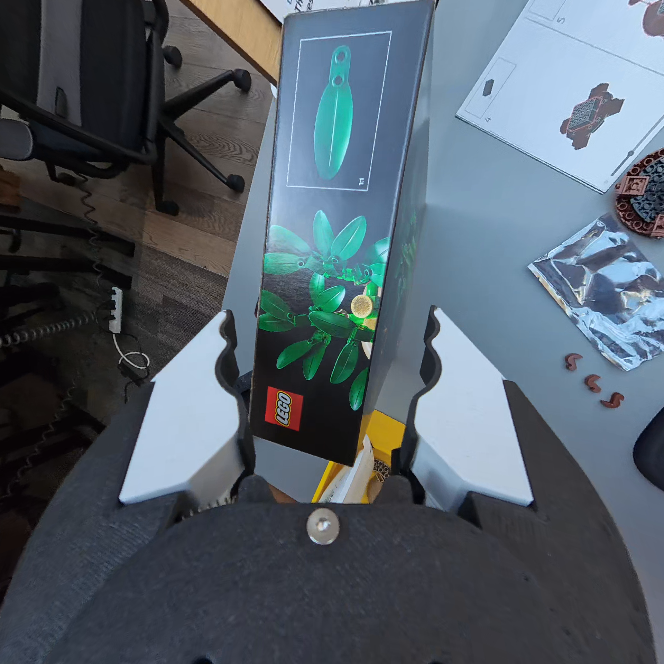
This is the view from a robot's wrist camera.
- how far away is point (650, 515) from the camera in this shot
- 316 millimeters from the camera.
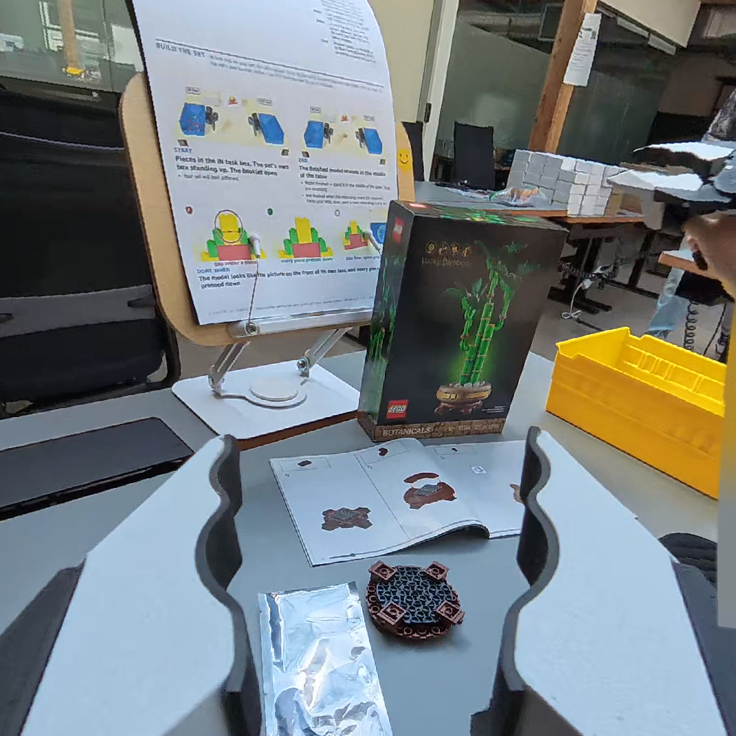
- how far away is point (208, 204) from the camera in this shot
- 573 millimeters from the camera.
